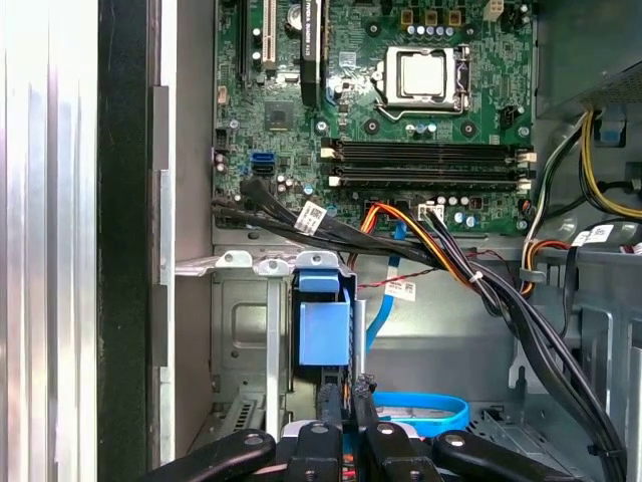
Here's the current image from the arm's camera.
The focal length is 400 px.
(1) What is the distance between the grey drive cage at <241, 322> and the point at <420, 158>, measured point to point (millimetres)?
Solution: approx. 189 millimetres
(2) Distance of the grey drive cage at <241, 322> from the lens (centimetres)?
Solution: approx. 31.8 centimetres
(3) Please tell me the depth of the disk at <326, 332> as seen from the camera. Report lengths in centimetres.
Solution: approx. 16.5 centimetres
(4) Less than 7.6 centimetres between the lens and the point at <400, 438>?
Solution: nope
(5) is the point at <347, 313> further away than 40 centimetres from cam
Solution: nope
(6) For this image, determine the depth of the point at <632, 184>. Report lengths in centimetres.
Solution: approx. 31.5 centimetres
